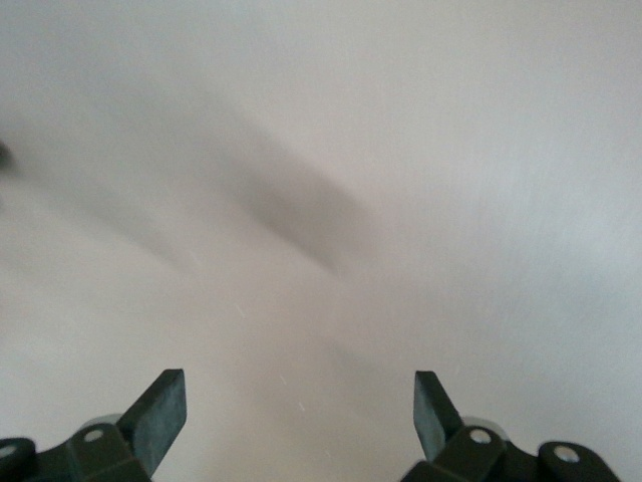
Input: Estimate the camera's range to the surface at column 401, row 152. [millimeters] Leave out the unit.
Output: 203
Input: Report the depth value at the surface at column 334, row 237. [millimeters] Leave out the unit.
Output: 223
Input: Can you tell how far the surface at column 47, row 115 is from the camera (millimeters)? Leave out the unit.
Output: 212
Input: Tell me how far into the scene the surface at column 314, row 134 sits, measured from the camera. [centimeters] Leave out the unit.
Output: 20
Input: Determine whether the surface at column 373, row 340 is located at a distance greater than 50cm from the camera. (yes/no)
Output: No.
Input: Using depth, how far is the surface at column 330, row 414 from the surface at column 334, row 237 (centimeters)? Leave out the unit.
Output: 13
